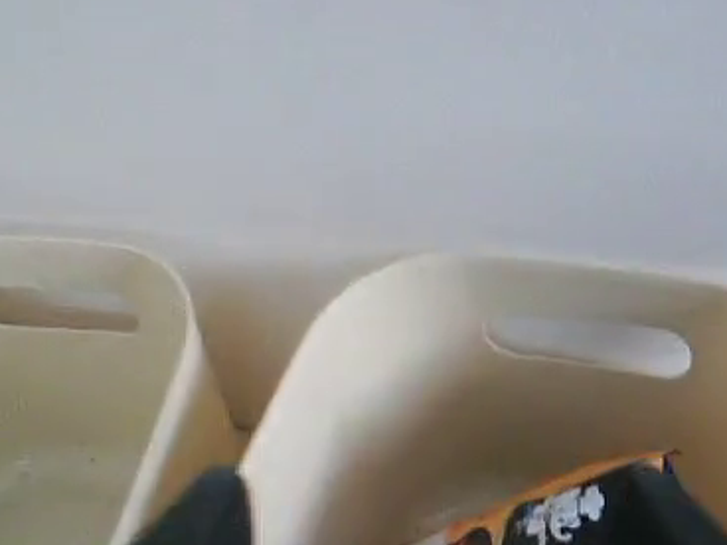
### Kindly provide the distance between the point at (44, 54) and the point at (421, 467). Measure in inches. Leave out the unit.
8.5

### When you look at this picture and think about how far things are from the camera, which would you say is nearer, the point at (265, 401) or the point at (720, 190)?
point at (720, 190)

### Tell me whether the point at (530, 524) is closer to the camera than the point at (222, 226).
Yes

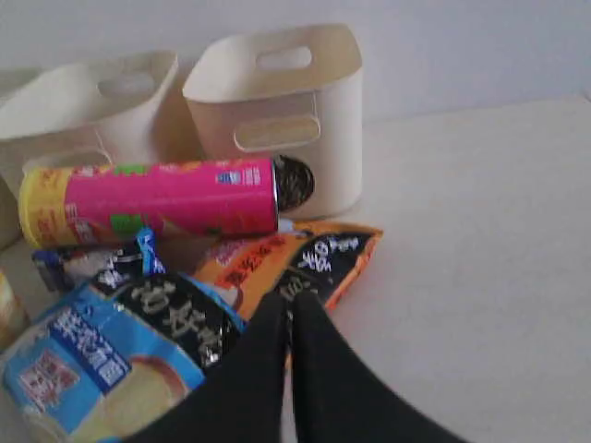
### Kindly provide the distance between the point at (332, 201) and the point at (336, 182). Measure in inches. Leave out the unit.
0.9

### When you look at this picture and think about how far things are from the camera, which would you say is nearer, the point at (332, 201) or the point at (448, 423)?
point at (448, 423)

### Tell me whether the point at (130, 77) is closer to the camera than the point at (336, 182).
No

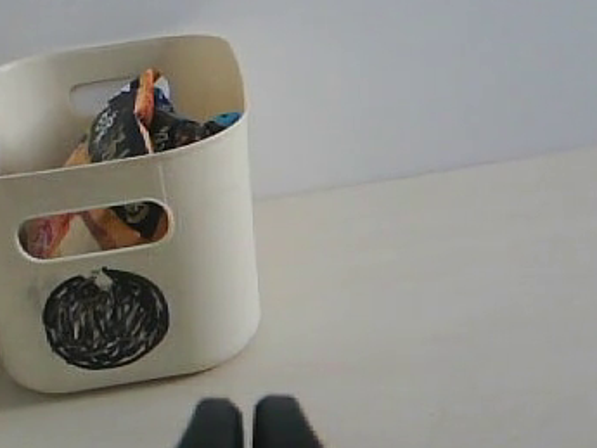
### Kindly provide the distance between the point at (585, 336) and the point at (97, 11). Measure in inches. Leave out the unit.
15.6

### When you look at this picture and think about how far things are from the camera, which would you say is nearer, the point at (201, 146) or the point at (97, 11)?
point at (201, 146)

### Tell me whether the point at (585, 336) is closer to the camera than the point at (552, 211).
Yes

